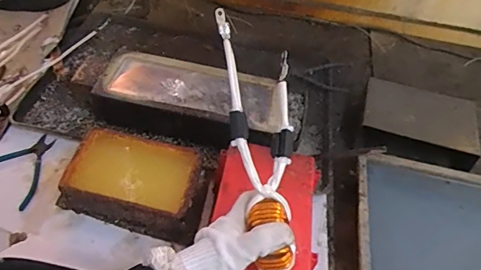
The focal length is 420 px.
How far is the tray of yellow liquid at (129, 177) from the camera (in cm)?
69.6
